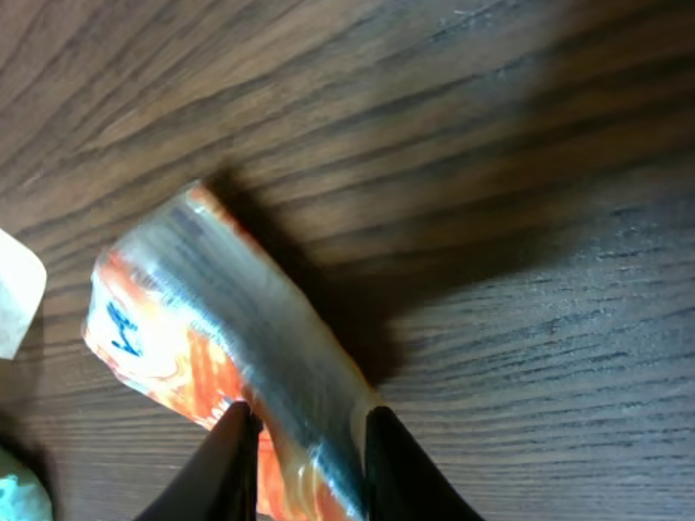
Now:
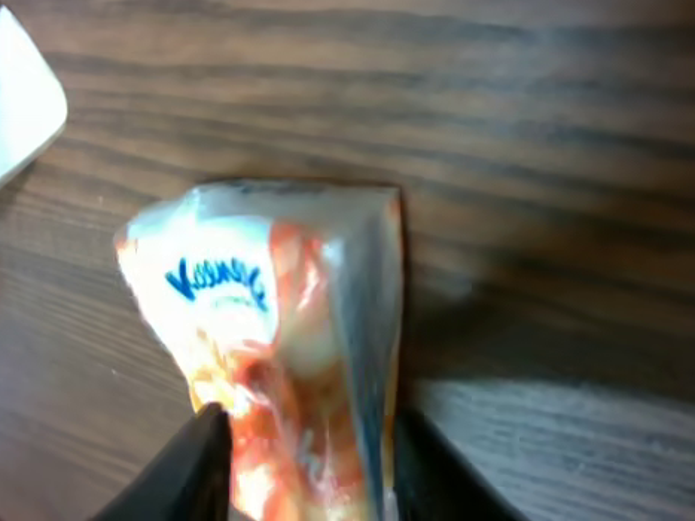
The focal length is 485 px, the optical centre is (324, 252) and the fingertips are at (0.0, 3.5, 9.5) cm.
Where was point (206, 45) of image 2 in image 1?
[102, 179]
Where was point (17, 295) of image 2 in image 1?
[79, 434]
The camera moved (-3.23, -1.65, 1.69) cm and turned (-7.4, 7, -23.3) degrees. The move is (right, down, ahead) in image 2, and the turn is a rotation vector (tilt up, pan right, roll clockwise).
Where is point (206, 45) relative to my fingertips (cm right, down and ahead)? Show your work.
Match in image 1: (102, 179)
Lens distortion: small
With the camera's turn undone = (102, 179) rotated by (7.4, -7, 23.3) degrees = (83, 3)
Parallax in x = 83 - 206 = -123 px
Pixels from centre = 83 - 324 = -241 px
Depth = (focal length * move right - pixels from centre * move ahead) / parallax = (485 * (-3.23) - (-241) * 1.69) / (-123) = (-1566.55 - (-407.29)) / (-123) = -1159.26 / (-123) = 9.4 cm
Right of the camera = (x - centre x) * depth / focal length = (206 - 324) * 9.4 / 485 = -2.3 cm
Down from the camera = (y - centre y) * depth / focal length = (45 - 252) * 9.4 / 485 = -4.0 cm
Offset = (right, down, depth) - fingertips = (-2.3, -4.0, 9.4) - (0.0, 3.5, 9.5) = (-2.3, -7.5, -0.1) cm
Would the fingertips close on that exact spot? no
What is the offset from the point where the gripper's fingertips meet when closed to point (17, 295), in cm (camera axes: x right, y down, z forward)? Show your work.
Match in image 1: (79, 434)
Lens distortion: small
With the camera's turn undone = (79, 434) rotated by (7.4, -7, 23.3) degrees = (-35, 251)
Parallax in x = -35 - 17 = -52 px
Pixels from centre = -35 - 324 = -359 px
Depth = (focal length * move right - pixels from centre * move ahead) / parallax = (485 * (-3.23) - (-359) * 1.69) / (-52) = (-1566.55 - (-606.71)) / (-52) = -959.84 / (-52) = 18.5 cm
Right of the camera ~ -11.9 cm
Down from the camera ~ 1.7 cm
Offset = (right, down, depth) - fingertips = (-11.9, 1.7, 18.5) - (0.0, 3.5, 9.5) = (-11.9, -1.8, 9.0) cm
Would the fingertips close on that exact spot? no
